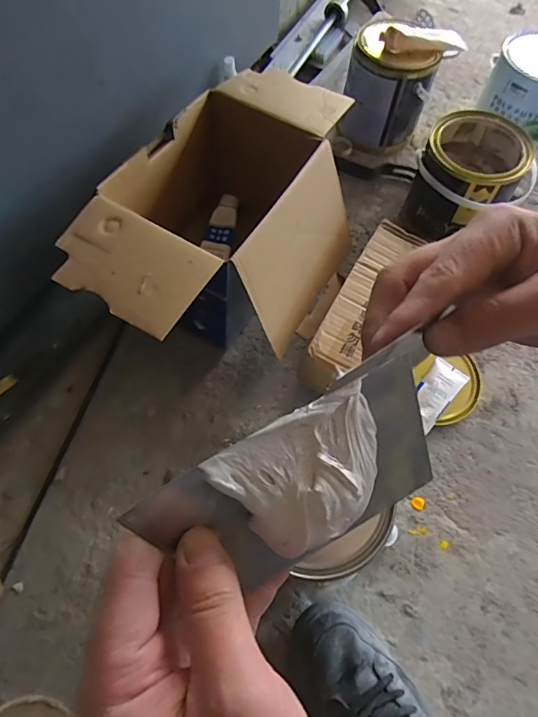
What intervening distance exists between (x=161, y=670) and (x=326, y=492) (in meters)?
0.08

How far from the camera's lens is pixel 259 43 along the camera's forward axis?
2.867 feet

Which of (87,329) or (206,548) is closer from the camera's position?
(206,548)

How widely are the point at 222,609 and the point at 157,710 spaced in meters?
0.04

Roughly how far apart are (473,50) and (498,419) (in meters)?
0.94

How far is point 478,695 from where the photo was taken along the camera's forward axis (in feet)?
1.68

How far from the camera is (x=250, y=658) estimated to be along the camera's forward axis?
15.5cm

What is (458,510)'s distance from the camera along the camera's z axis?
0.60 meters

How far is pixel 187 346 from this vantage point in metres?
0.67

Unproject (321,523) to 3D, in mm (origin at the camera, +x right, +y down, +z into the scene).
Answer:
(20, 64, 179)

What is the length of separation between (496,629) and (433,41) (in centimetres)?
88.8

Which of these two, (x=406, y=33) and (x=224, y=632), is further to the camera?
(x=406, y=33)

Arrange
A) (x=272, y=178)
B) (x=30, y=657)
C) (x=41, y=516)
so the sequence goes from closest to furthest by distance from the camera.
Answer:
(x=30, y=657) → (x=41, y=516) → (x=272, y=178)

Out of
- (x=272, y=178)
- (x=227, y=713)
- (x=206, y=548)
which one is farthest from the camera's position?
(x=272, y=178)

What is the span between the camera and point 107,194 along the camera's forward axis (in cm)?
54.2

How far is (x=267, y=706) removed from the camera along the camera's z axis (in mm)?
147

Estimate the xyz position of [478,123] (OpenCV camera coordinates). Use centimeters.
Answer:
(33.4, -37.5, 74.0)

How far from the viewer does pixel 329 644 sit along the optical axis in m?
0.49

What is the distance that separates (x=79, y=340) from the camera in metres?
0.68

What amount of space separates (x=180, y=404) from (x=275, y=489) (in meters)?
0.49

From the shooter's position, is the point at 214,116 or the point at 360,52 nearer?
the point at 214,116

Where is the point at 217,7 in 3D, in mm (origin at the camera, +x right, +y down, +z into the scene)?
(-84, -576, 759)

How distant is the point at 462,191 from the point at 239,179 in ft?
1.12
